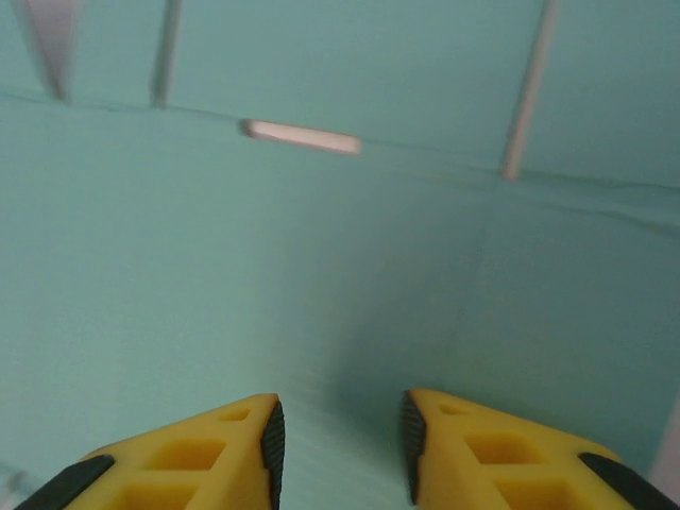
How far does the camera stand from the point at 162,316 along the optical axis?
0.125 m

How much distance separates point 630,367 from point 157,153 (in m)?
0.128

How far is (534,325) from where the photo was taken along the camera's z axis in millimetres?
80

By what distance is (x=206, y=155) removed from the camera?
4.53 inches

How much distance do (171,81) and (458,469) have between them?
0.399ft

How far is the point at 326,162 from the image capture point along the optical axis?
0.099 meters

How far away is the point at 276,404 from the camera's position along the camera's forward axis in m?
0.088

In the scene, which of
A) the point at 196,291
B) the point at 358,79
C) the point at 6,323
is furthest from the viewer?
the point at 6,323

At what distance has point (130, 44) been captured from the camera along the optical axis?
0.128 m

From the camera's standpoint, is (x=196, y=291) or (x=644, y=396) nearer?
(x=644, y=396)

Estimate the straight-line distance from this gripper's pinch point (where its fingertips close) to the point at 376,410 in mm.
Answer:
7

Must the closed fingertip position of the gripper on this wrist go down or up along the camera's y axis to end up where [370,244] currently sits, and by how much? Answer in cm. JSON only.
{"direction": "up", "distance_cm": 3.8}

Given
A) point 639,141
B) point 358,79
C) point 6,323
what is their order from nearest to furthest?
1. point 639,141
2. point 358,79
3. point 6,323

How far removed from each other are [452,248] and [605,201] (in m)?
0.029

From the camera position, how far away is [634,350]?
7.4 cm

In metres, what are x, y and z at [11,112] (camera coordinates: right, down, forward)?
(-0.129, -0.055, 0.160)

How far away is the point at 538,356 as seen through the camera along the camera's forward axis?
8.0 cm

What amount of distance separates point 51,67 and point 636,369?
0.196 meters

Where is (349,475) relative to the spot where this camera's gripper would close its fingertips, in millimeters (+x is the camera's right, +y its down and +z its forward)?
(1, 18, 7)

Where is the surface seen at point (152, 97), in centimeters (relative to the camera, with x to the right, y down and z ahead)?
(-5.7, -4.7, 12.4)

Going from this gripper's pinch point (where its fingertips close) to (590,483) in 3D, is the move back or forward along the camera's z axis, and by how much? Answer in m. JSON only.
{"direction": "back", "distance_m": 0.038}

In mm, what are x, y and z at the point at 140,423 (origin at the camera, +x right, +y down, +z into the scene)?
(-65, 55, 133)

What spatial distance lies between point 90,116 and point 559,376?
6.12 inches

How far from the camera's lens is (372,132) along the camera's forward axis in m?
0.093

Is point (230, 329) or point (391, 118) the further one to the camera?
point (230, 329)

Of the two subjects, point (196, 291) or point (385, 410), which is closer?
point (385, 410)

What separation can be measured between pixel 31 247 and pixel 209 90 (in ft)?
0.330
